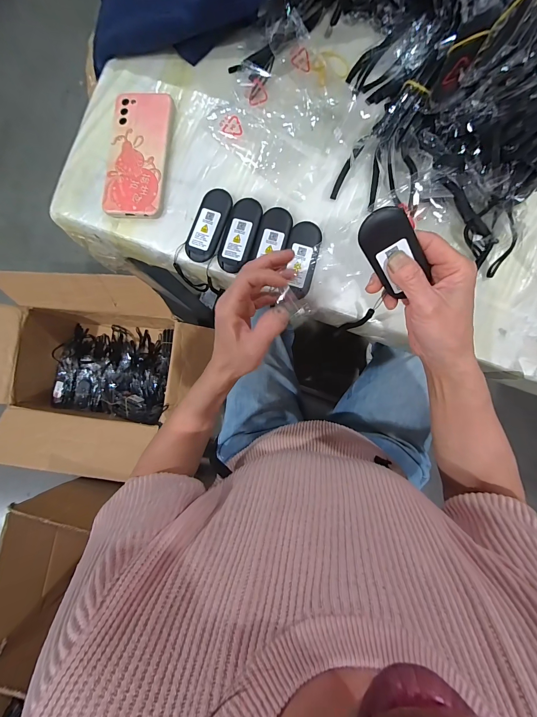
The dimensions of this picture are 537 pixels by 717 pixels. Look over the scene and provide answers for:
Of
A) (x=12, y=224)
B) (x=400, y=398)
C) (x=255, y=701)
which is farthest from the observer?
(x=12, y=224)

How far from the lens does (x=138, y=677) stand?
151 mm

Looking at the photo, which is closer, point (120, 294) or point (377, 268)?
point (377, 268)

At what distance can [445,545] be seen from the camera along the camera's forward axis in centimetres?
22.9

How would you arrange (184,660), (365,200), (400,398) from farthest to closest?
(400,398) > (365,200) > (184,660)

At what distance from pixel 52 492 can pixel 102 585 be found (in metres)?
0.726

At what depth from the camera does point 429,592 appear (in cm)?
19.0

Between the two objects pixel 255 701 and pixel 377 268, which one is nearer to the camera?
pixel 255 701

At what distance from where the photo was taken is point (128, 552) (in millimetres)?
206

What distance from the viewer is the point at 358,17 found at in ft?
1.199

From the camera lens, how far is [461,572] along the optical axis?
0.207 metres

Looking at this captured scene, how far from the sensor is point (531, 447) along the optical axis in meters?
0.915

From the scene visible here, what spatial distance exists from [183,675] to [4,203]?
63.18 inches

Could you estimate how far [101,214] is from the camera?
1.287 feet

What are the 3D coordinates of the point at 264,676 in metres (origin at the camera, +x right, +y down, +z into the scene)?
(-0.002, 0.157, 0.143)

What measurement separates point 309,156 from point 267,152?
5.4 cm

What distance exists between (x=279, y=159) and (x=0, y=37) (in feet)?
5.598

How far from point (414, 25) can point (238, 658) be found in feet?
2.012

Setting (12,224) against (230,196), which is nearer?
(230,196)

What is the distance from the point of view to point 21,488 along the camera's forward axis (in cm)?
107.2

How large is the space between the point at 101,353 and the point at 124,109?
2.669 feet

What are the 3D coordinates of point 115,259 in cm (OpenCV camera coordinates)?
(-25.2, -16.3, 47.7)

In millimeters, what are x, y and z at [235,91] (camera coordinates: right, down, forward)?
(-42, -341, 370)
